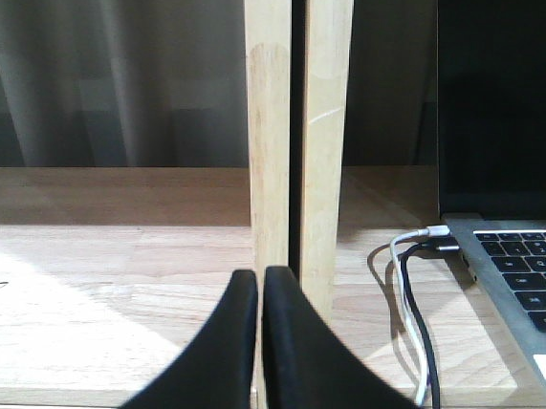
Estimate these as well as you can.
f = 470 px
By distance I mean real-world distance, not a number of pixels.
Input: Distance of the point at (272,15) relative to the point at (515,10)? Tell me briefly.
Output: Looks like 31.5cm.
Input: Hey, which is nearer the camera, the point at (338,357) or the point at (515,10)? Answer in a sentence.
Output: That would be the point at (338,357).
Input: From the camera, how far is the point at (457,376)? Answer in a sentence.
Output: Its depth is about 29.7cm.
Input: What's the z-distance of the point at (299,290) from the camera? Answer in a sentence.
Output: It's roughly 10.6cm from the lens.
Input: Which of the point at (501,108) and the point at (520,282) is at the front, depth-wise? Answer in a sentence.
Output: Pretty sure it's the point at (520,282).
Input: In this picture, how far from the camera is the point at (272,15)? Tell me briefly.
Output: Roughly 18.0cm.
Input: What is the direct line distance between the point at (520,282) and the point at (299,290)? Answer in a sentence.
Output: They're about 30.0cm apart.
